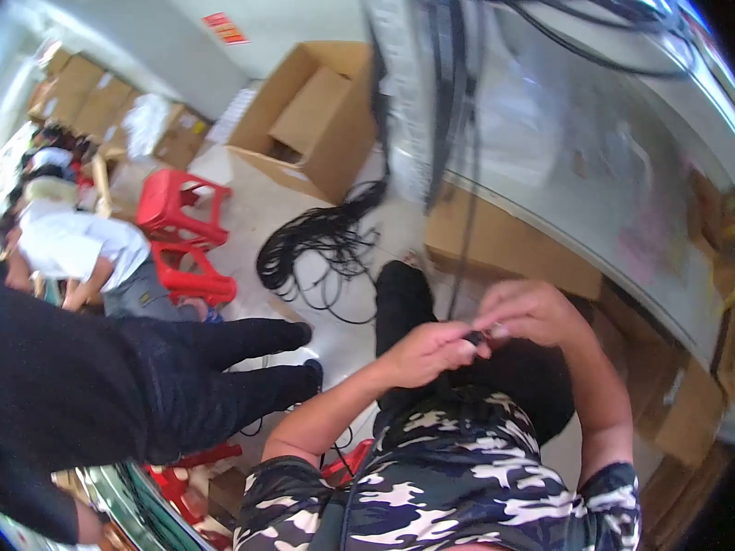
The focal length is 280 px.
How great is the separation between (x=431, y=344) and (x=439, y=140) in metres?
0.336

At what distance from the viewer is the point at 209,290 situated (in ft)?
3.641

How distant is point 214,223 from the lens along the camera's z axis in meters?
1.220

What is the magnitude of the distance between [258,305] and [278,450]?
0.983 meters

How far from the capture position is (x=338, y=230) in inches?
46.26

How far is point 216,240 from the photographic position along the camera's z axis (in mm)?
1319

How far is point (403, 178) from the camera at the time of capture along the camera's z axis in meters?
0.910

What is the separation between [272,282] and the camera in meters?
1.223

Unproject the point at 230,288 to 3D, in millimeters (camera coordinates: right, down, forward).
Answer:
(-635, 64, 1205)

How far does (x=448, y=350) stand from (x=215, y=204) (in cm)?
137.0

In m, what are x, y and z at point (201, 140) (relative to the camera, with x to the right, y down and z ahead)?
(-1.050, -0.869, 1.434)

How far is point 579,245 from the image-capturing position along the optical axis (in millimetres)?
494

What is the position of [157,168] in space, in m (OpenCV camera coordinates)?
(-1.306, -0.671, 1.320)

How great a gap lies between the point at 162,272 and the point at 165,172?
0.442 metres

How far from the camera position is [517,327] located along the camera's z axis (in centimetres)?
23.9

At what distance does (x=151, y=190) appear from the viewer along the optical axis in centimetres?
95.8

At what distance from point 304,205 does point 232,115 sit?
3.020 ft
